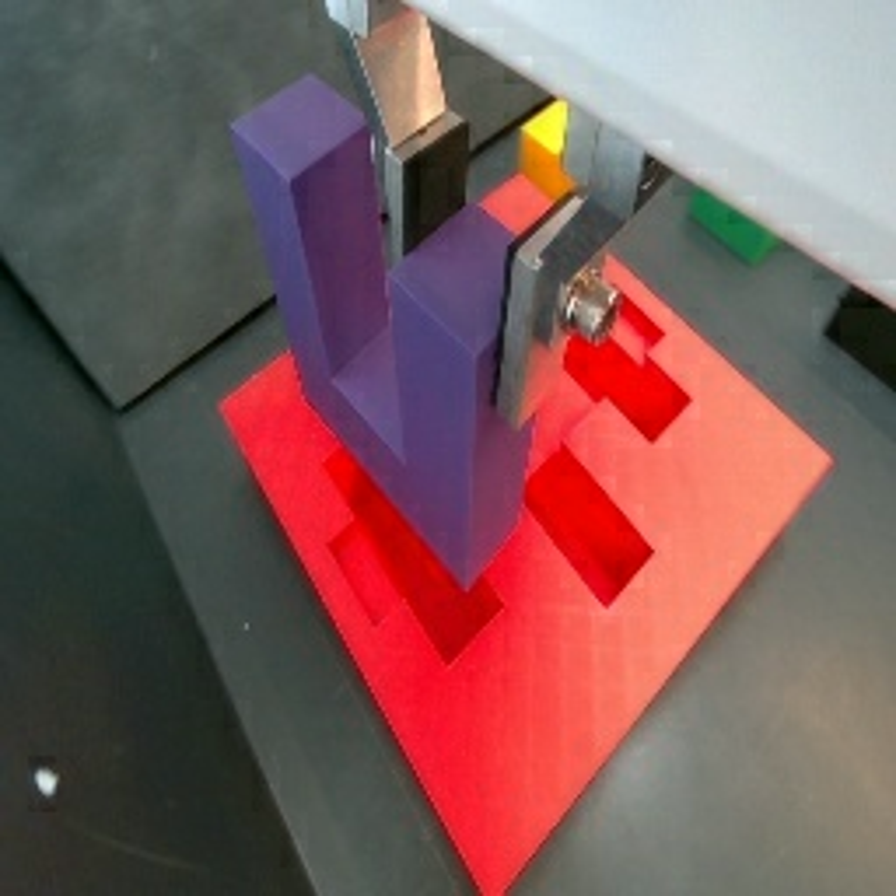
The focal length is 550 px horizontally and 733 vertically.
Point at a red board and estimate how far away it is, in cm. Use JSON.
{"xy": [659, 477], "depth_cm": 27.3}
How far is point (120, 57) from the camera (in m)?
0.351
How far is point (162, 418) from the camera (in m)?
0.372
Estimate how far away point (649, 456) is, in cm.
27.8
